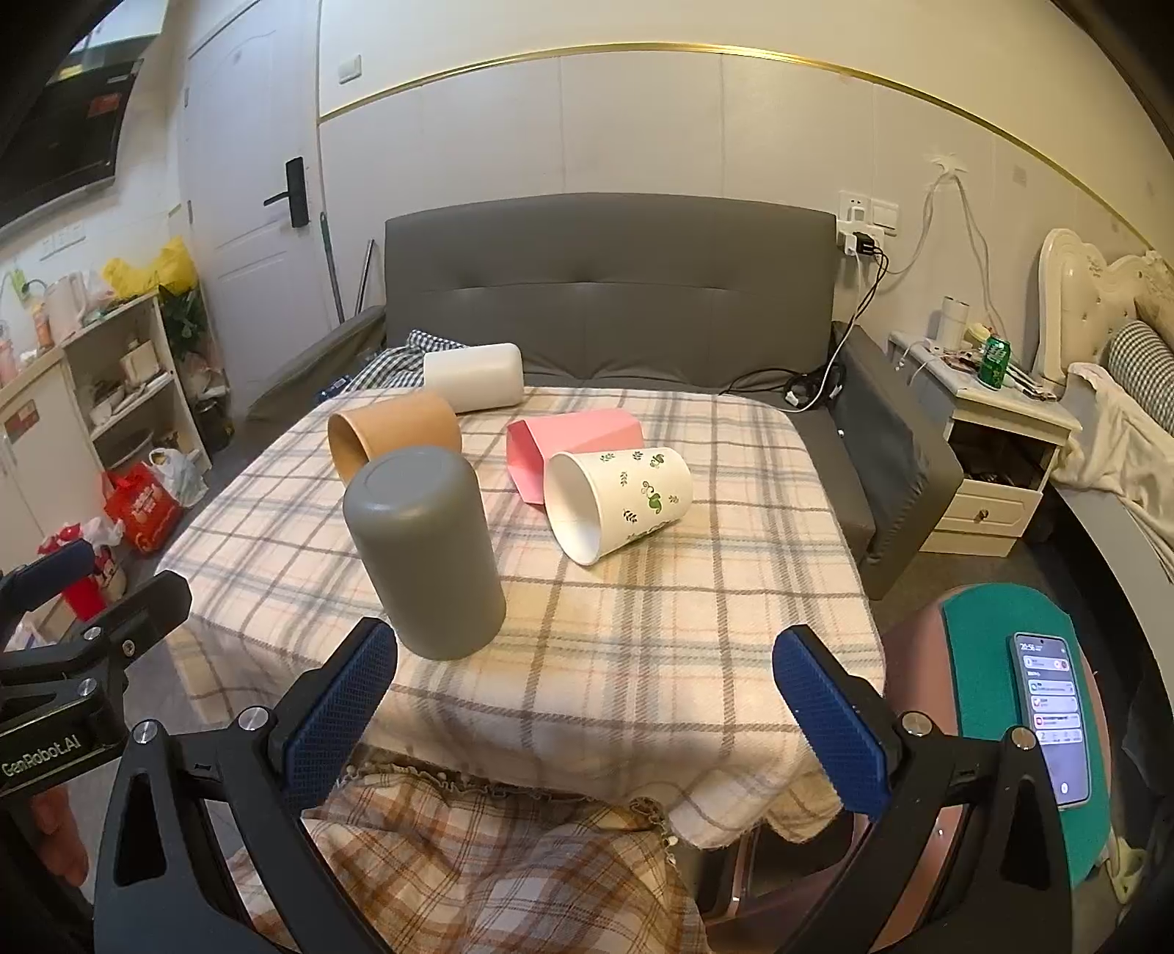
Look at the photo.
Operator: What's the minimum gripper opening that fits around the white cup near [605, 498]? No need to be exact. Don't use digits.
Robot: Fifty-eight millimetres
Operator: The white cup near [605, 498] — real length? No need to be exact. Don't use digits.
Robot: Ninety-nine millimetres
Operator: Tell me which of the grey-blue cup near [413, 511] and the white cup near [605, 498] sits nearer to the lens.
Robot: The grey-blue cup
